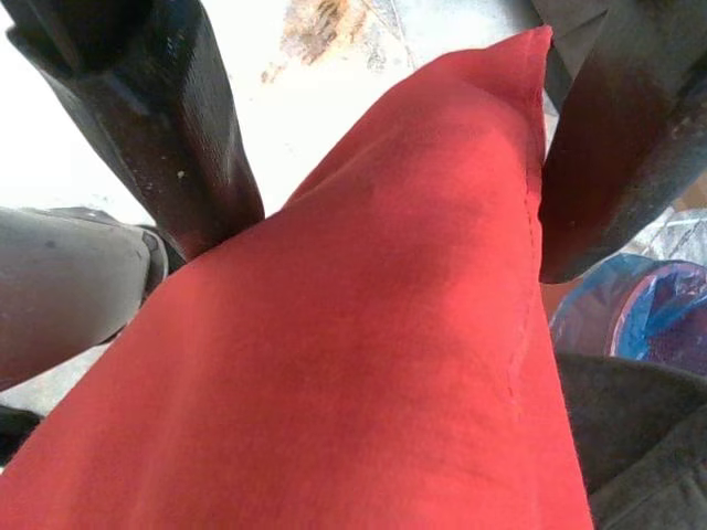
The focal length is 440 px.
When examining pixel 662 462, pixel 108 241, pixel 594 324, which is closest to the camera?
pixel 108 241

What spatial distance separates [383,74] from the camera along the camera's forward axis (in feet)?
2.307

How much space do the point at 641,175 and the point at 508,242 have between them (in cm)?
2.0

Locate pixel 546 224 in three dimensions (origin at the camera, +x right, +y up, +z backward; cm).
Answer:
(3.5, 0.8, -8.0)

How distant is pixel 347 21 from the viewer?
2.216ft

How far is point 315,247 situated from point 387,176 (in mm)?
15

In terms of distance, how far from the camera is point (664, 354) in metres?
0.689

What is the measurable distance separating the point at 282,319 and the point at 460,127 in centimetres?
4.4

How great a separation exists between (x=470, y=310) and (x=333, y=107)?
676mm

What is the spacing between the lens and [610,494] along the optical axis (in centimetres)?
29.5

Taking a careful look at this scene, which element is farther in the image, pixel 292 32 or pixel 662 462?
pixel 292 32

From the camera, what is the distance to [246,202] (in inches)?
2.86

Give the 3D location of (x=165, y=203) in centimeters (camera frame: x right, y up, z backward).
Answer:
(-2.8, 1.0, -6.3)

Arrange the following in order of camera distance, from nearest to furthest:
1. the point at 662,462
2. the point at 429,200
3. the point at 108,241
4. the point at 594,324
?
the point at 429,200 → the point at 108,241 → the point at 662,462 → the point at 594,324

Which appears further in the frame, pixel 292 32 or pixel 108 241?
pixel 292 32

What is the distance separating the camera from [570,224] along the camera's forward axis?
2.87 inches

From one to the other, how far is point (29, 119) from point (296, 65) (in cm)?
36.7

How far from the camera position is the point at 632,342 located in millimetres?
590

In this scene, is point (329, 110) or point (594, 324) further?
point (329, 110)

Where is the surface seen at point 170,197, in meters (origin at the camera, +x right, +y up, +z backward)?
(-0.027, 0.010, -0.062)

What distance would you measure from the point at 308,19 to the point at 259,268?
0.705 metres

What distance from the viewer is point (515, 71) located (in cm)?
9.3

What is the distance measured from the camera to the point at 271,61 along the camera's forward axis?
63.6cm
